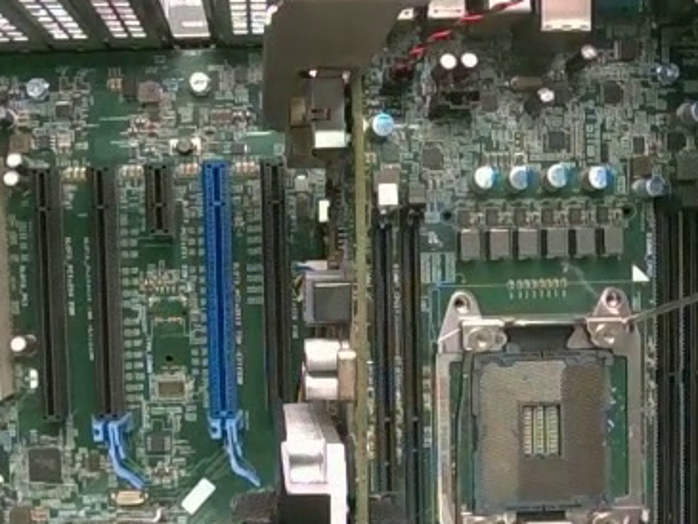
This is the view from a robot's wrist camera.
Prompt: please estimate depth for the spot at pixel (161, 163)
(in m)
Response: 0.262

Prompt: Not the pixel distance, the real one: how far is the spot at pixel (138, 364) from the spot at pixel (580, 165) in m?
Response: 0.177

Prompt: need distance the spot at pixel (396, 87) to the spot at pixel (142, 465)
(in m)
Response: 0.165

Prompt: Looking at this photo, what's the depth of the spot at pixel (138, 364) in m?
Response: 0.267

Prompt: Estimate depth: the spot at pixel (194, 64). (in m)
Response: 0.270

